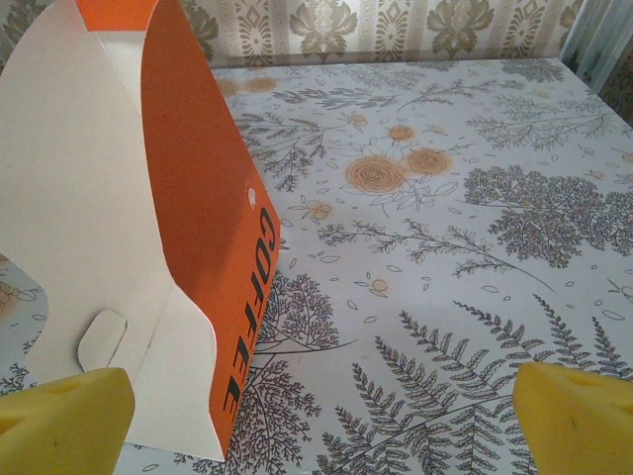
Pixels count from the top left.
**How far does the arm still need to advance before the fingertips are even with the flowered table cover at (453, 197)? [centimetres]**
17.1 cm.

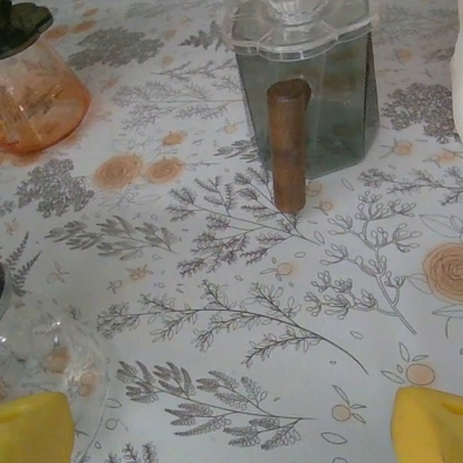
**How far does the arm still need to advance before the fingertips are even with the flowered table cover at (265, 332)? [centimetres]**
13.7 cm.

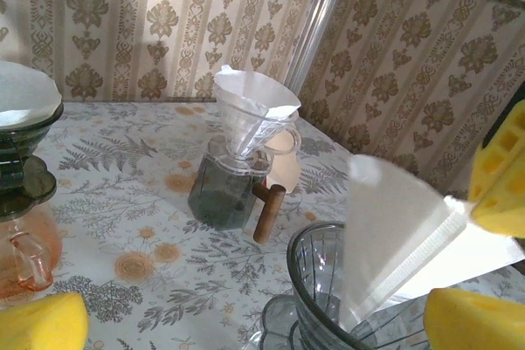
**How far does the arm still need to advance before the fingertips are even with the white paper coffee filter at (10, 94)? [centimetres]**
19.5 cm.

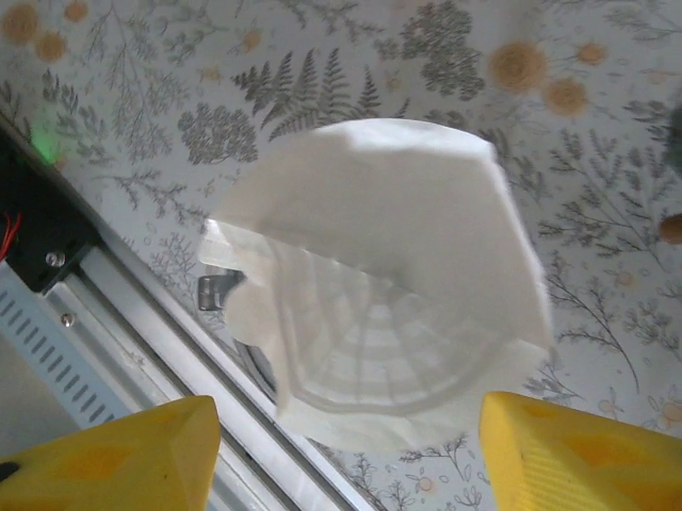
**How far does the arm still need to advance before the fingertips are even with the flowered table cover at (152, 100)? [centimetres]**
30.4 cm.

